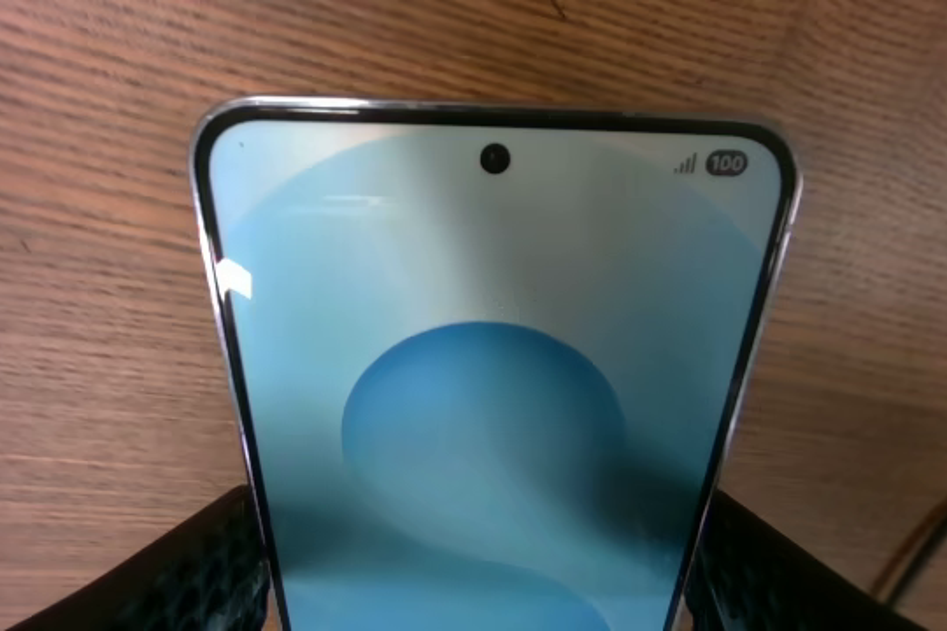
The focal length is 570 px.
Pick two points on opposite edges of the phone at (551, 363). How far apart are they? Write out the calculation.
Real span ≈ 7.1 cm
Edges: (227, 363), (749, 363)
Apparent span = 749 - 227 = 522 px
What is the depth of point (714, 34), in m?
0.112
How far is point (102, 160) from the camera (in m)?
0.106
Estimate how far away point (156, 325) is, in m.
0.120
